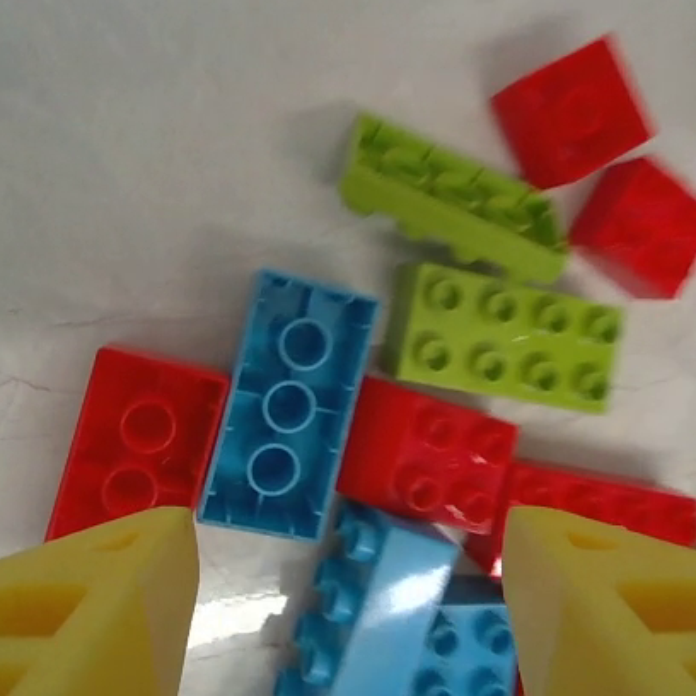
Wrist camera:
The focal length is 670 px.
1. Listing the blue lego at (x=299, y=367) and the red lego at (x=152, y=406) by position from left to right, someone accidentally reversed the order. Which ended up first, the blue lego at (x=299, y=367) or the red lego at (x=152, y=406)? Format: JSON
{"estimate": "the blue lego"}
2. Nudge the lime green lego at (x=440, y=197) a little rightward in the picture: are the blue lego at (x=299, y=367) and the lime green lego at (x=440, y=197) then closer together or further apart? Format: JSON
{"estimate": "further apart"}
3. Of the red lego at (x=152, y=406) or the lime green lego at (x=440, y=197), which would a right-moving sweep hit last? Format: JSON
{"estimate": "the lime green lego"}
